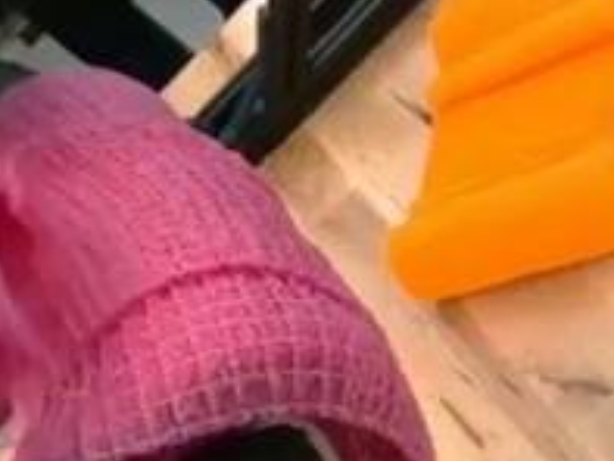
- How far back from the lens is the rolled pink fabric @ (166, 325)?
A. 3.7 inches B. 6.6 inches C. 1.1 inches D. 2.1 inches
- A
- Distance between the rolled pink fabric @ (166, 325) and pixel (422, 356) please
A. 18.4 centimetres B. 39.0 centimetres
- B
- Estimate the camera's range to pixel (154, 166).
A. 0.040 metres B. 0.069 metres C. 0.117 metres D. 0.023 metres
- C
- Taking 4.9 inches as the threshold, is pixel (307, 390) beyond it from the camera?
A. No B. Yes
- A
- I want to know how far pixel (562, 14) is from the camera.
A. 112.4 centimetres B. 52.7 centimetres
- B
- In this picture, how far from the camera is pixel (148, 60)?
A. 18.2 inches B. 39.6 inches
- B
